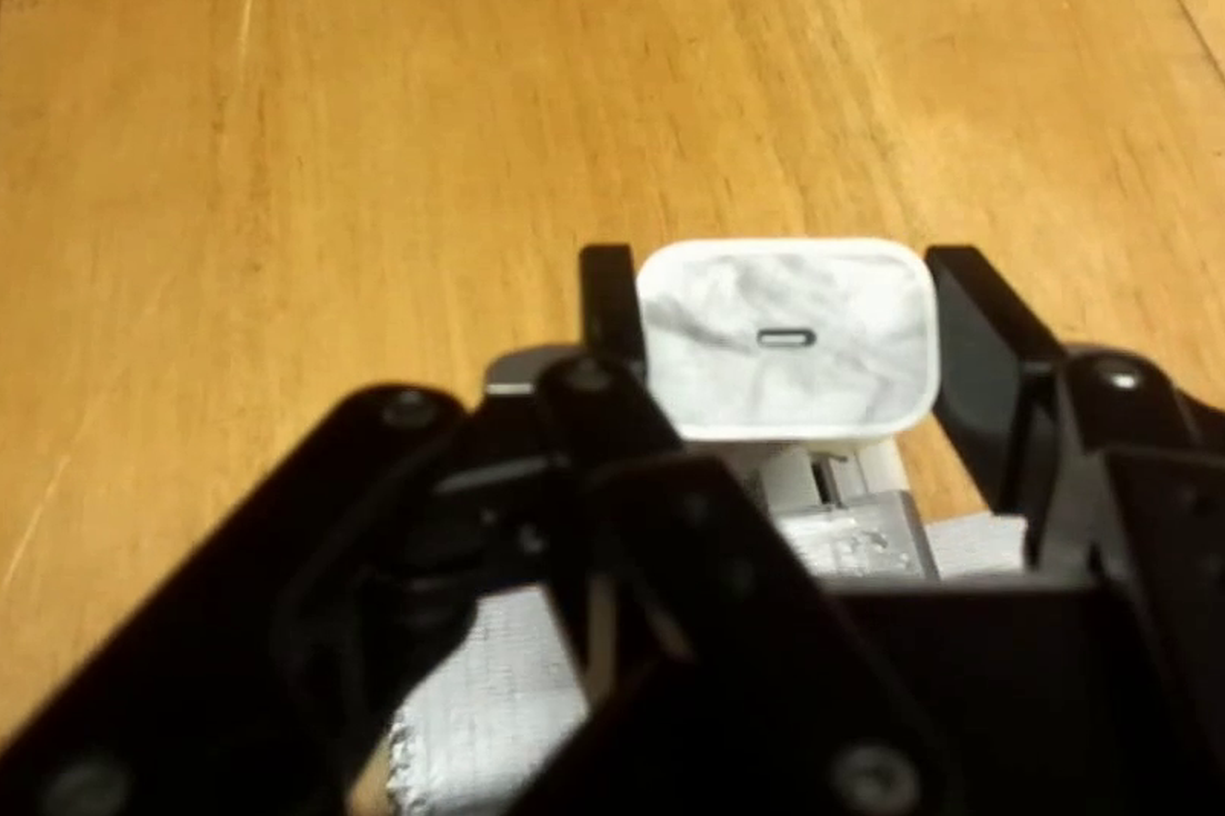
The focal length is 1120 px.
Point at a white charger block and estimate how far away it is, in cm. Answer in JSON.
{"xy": [790, 320], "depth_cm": 16.4}
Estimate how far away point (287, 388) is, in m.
0.25
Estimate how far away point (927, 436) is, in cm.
23.4
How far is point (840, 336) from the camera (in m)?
0.16
